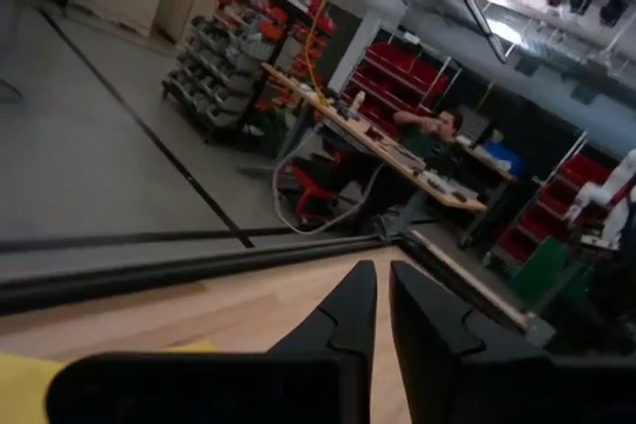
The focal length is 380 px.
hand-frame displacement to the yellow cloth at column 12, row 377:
20.5cm left, then 10.5cm down, then 7.4cm forward
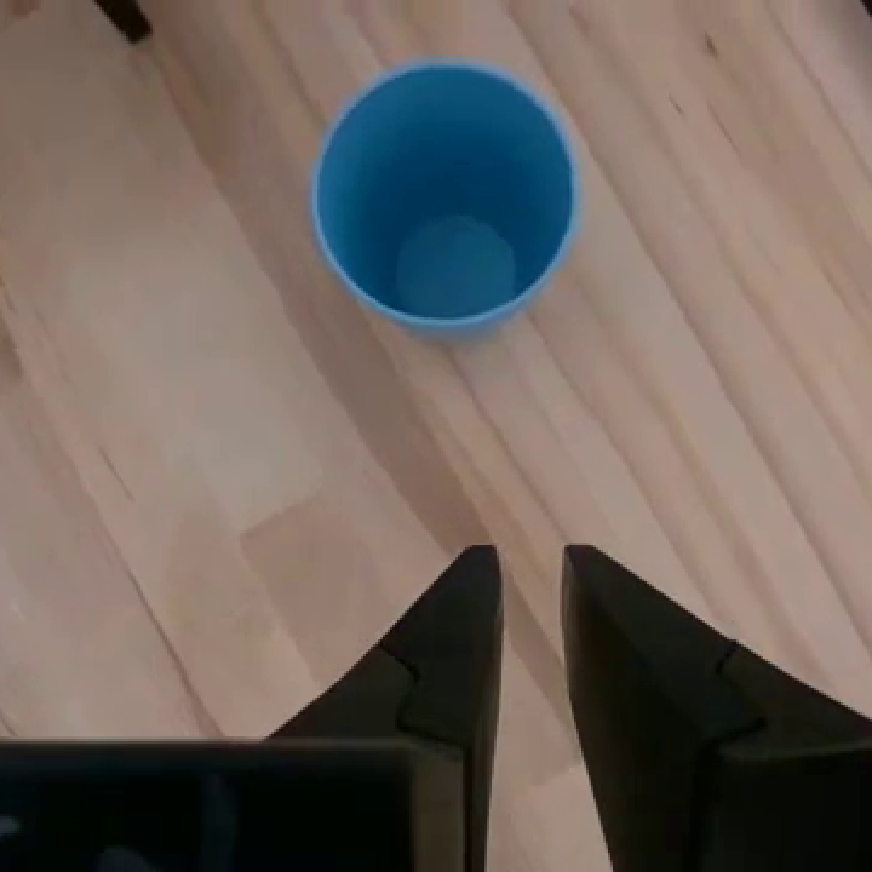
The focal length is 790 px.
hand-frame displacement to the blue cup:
1.7cm left, then 4.1cm up, then 22.3cm forward
